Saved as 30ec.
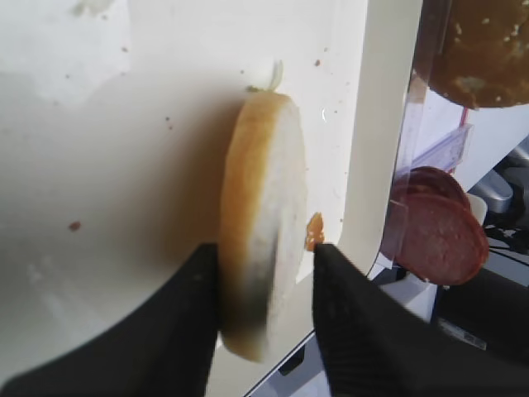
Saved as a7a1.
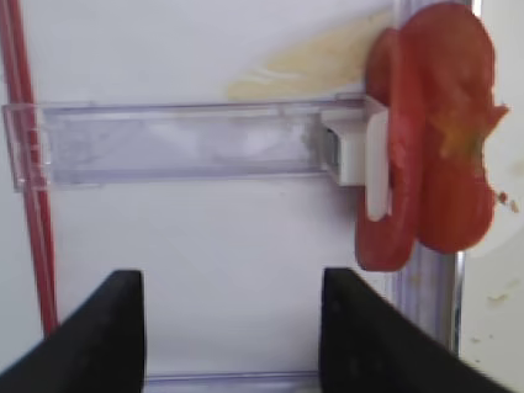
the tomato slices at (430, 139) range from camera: 0.22 metres
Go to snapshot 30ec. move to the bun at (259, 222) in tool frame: left: 0.00 metres; up: 0.02 metres; back: 0.01 metres
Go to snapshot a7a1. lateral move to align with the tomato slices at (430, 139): right: 0.07 metres
